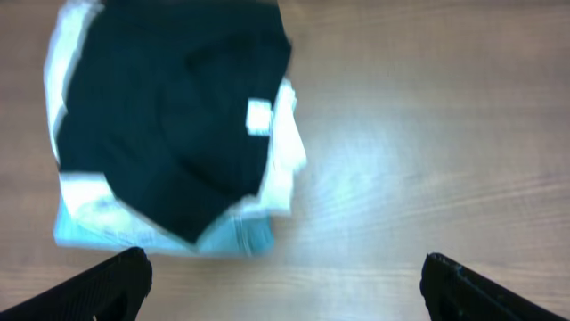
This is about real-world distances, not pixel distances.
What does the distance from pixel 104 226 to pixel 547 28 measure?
2.119 ft

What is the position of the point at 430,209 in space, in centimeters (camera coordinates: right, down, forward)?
(19.5, 6.6, 38.8)

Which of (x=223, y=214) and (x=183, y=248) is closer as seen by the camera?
(x=223, y=214)

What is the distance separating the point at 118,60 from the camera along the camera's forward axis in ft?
0.894

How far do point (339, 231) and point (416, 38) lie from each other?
293 mm

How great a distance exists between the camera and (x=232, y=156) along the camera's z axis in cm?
28.9

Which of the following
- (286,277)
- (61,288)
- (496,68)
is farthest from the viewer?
(496,68)

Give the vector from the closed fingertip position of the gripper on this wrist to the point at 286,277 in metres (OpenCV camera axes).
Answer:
(0.001, 0.118, 0.282)

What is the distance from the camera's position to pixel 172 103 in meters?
0.277

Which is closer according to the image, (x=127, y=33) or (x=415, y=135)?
(x=127, y=33)

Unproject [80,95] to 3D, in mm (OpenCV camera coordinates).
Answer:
(-193, -61, 270)

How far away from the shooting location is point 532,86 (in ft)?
1.332

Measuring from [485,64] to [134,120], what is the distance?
459 millimetres

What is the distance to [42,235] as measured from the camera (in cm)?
37.7

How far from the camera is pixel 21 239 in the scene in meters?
0.376

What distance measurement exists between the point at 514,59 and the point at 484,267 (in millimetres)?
296

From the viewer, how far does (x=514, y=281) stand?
14.98 inches

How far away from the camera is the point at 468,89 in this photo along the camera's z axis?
405 mm

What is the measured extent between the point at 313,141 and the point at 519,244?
1.016 feet

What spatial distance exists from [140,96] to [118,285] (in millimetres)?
232

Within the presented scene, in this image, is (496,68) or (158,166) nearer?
(158,166)

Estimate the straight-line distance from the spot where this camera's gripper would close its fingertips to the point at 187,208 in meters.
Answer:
0.215

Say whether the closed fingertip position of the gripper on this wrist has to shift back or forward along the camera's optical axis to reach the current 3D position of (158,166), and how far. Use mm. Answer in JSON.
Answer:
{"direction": "forward", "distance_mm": 181}

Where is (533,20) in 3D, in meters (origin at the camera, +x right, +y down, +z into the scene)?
(0.359, -0.204, 0.416)

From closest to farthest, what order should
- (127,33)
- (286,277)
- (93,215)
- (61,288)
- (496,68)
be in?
1. (61,288)
2. (127,33)
3. (93,215)
4. (286,277)
5. (496,68)

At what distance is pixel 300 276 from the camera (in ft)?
1.239

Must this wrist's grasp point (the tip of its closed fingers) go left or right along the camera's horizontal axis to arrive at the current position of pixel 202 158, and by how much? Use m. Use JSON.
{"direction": "left", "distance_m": 0.081}
